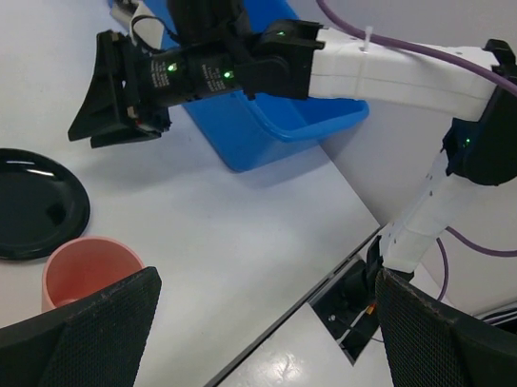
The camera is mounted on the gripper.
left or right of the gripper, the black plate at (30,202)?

left

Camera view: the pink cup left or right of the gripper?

left

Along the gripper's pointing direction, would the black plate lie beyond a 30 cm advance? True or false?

false

